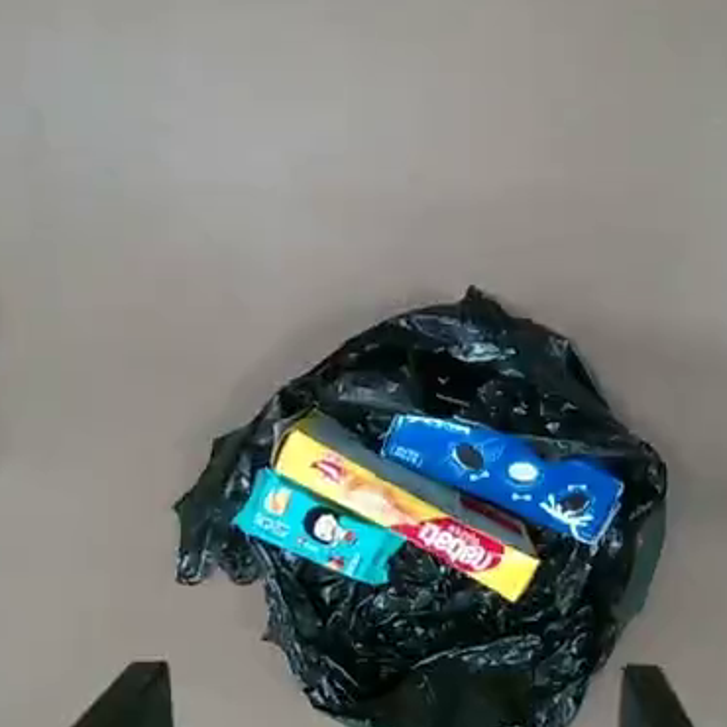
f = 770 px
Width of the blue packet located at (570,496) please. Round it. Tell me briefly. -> Probably around 5 cm.
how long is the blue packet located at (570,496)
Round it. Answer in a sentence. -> I make the blue packet located at (570,496) about 18 cm.
